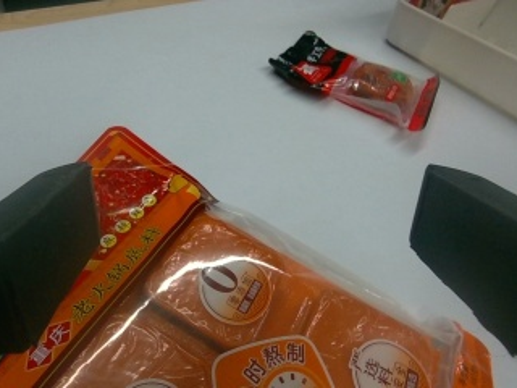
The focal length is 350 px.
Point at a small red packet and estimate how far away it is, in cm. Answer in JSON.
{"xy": [369, 84], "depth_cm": 31.8}
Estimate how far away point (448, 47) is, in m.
0.370
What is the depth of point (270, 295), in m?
0.172
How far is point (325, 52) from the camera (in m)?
0.371
